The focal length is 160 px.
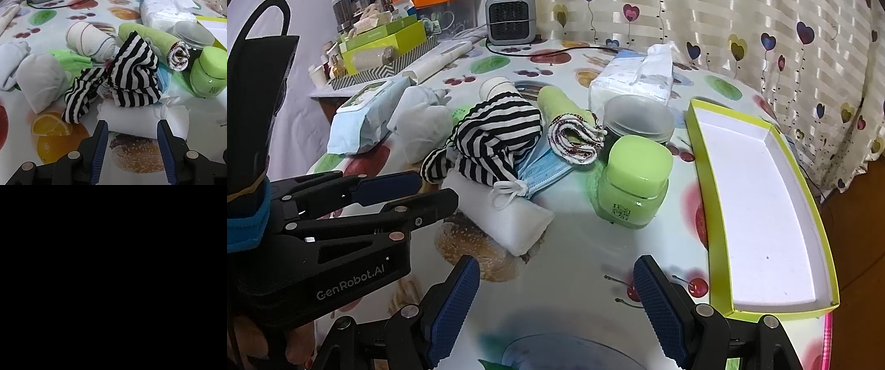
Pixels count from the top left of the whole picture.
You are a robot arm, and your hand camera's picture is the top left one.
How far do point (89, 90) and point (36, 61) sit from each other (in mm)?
78

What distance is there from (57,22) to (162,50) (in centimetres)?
27.7

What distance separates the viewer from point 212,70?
17.0 centimetres

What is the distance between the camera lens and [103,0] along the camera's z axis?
0.422 meters

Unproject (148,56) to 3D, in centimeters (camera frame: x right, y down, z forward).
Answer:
(3.3, -3.4, 14.8)

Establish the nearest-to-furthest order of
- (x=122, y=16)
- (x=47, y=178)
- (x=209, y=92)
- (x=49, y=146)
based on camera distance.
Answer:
1. (x=47, y=178)
2. (x=49, y=146)
3. (x=209, y=92)
4. (x=122, y=16)

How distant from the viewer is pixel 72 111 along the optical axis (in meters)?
0.162

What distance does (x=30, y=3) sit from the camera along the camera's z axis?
1.444 ft

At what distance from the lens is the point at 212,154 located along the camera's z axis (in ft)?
0.508

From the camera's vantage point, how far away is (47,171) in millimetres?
74

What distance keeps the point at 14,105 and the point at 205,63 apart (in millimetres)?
266

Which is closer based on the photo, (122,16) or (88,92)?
(88,92)

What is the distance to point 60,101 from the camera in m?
0.202

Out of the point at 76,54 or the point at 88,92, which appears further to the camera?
the point at 76,54

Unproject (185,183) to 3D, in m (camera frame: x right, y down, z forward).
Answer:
(0.033, 0.046, 0.063)

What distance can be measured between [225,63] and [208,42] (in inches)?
1.93

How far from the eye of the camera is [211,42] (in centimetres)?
19.7
